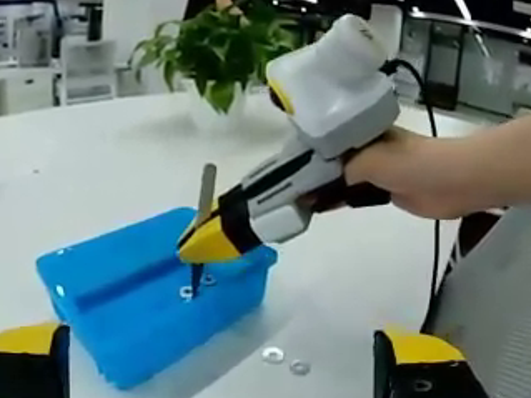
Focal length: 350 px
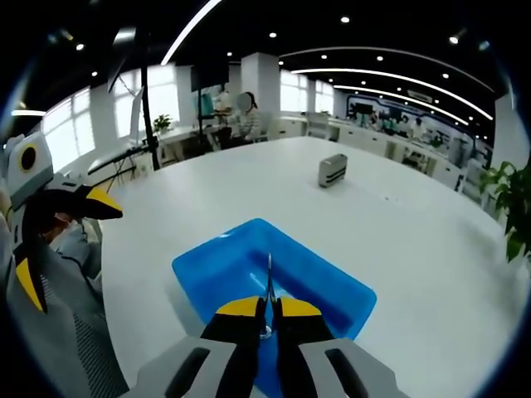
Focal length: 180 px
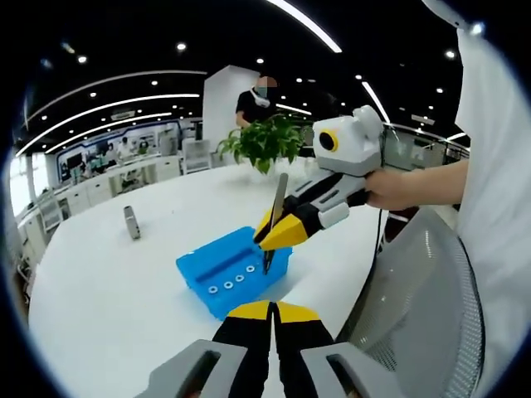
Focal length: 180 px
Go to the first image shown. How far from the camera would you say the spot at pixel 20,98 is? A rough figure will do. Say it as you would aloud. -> two hundred six centimetres
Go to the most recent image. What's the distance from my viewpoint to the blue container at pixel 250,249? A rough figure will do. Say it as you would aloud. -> thirty-six centimetres
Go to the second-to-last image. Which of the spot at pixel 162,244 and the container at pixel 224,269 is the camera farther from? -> the spot at pixel 162,244
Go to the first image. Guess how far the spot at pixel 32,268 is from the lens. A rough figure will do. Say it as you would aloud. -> twenty-nine centimetres
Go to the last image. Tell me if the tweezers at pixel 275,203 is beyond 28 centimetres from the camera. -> no
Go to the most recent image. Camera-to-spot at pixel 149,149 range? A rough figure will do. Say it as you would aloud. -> three hundred seventy-six centimetres
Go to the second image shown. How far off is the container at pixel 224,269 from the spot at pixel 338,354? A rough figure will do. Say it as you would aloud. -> eighteen centimetres
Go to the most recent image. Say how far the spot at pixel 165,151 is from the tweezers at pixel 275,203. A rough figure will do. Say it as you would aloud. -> three hundred forty-two centimetres
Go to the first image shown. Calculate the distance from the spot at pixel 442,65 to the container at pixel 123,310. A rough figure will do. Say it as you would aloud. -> five hundred seventy-two centimetres
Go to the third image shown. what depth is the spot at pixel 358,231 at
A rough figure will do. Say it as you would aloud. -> forty-five centimetres
